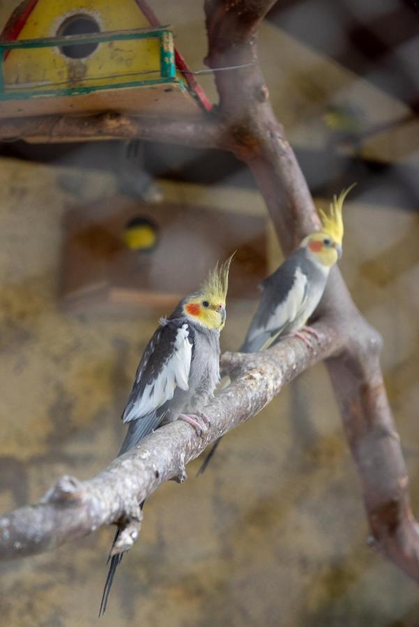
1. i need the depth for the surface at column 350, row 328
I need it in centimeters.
107.2 centimetres.
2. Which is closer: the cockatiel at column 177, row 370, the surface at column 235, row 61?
The cockatiel at column 177, row 370, I think.
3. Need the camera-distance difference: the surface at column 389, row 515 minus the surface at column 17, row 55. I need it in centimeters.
The gap is 17.2 centimetres.
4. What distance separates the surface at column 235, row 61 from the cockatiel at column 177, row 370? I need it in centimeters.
Around 32.2 centimetres, point to point.
